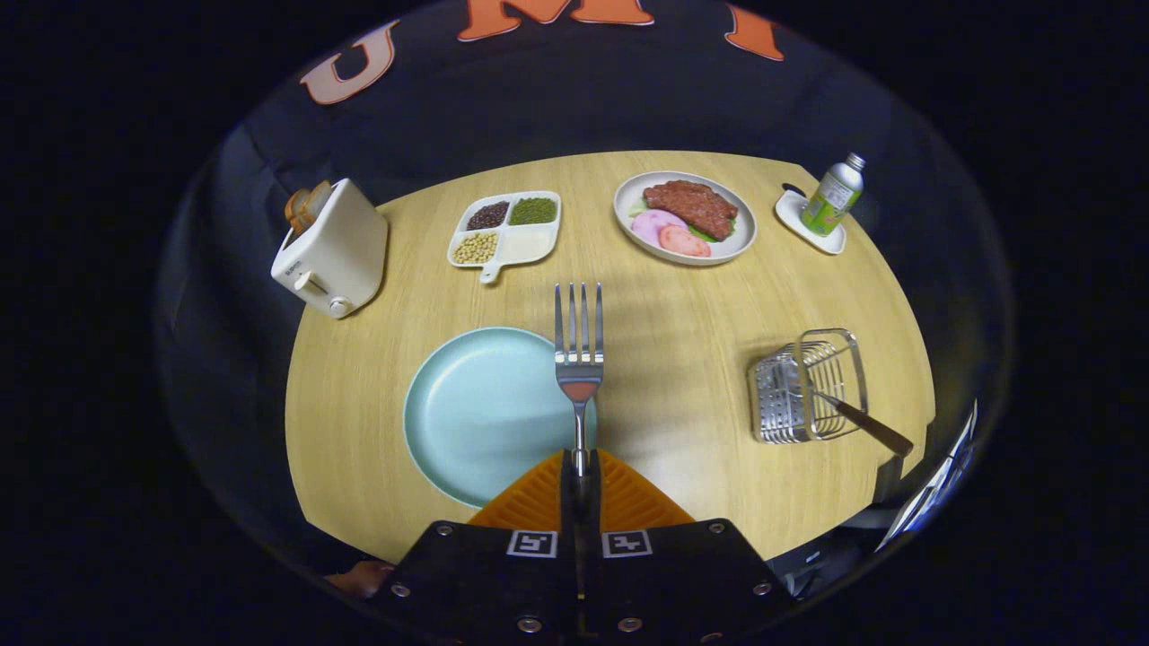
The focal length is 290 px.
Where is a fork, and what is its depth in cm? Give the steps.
Location: (580, 393)
Endpoints: (556, 380), (600, 380)
Span in pixels = 600 − 556 = 44 px
Physical span ≈ 2.3 cm
Distance from the camera = focal length × physical span ÷ span in pixels = 290 × 2.3 ÷ 44 = 15.2 cm
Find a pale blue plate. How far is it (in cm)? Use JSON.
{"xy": [488, 414], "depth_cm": 29.1}
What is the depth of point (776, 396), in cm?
22.0
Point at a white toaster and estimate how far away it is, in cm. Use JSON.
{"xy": [345, 267], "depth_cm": 30.3}
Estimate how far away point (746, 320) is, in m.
0.307
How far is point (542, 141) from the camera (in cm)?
49.9
